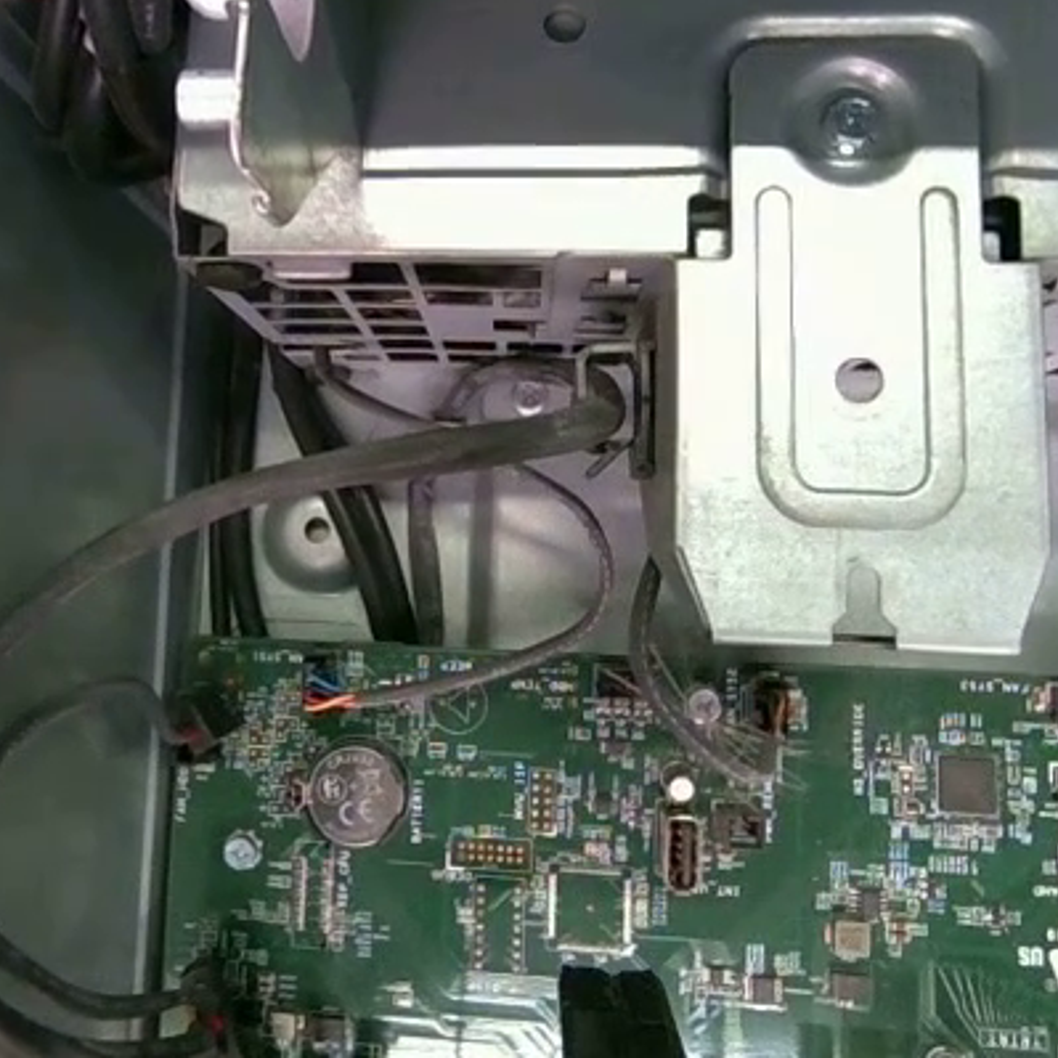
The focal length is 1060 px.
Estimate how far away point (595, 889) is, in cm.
22.0
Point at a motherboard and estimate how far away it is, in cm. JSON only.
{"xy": [977, 865], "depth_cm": 21.8}
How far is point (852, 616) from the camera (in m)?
0.131
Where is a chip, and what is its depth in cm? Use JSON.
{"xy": [966, 772], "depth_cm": 21.8}
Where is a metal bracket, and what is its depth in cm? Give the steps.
Location: (852, 356)
Opposite edges: (840, 40), (861, 636)
Apparent size = √((861 − 840)² + (636 − 40)²) = 596 px
Physical size ≈ 7.7 cm
Depth = focal length × physical size ÷ apparent size = 1060 × 7.7 ÷ 596 = 13.7 cm
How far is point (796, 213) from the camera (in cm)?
13.3
